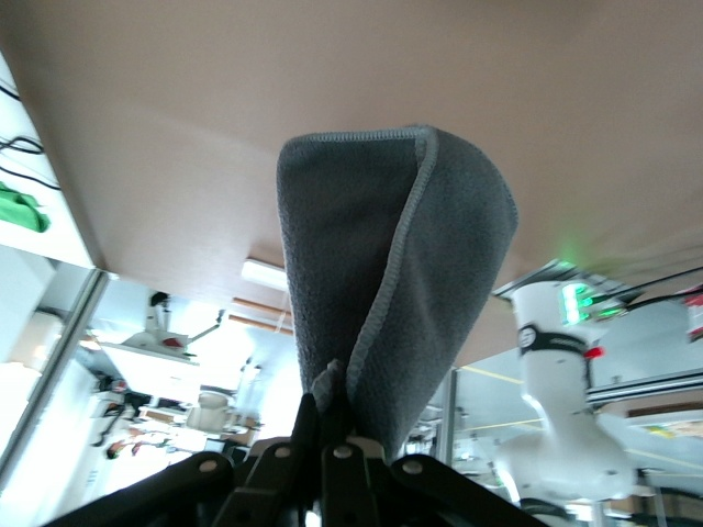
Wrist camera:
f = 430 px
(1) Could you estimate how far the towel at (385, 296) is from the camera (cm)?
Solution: Roughly 16.2 cm.
